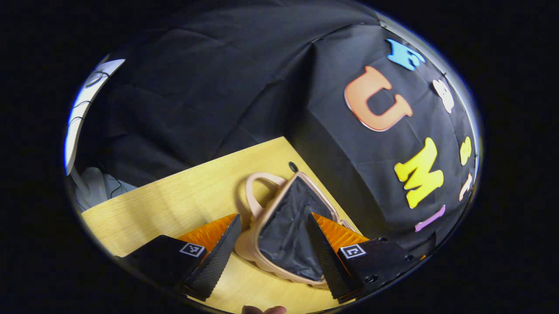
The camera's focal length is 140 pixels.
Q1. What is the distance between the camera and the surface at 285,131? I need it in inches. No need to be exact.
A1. approximately 23 inches

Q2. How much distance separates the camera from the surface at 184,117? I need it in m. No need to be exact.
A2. approximately 0.42 metres

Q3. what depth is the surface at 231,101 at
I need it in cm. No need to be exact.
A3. approximately 45 centimetres

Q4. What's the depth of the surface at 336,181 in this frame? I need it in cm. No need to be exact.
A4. approximately 56 centimetres

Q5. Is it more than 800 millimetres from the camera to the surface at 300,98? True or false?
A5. false

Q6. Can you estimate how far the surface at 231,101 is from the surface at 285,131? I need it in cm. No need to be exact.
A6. approximately 26 centimetres

